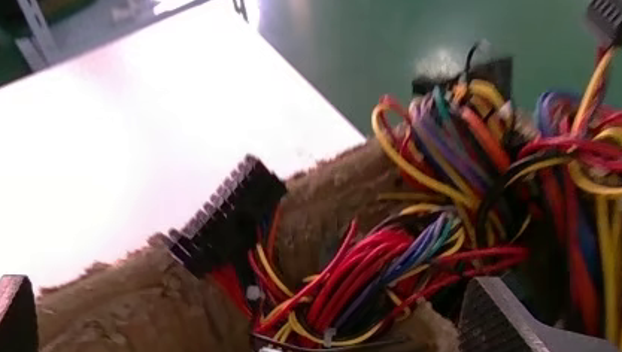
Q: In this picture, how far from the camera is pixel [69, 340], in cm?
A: 24.8 centimetres
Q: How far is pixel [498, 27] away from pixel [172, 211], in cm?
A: 163.6 centimetres
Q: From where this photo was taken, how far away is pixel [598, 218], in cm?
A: 23.2 centimetres
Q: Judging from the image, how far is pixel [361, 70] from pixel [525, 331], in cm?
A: 193.7 centimetres
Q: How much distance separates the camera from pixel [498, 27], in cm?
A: 209.8 centimetres
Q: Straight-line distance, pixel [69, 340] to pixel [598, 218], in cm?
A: 19.9 centimetres
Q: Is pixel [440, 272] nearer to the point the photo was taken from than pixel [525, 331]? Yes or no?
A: no
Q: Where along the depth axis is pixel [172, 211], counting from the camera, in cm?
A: 69.0 centimetres
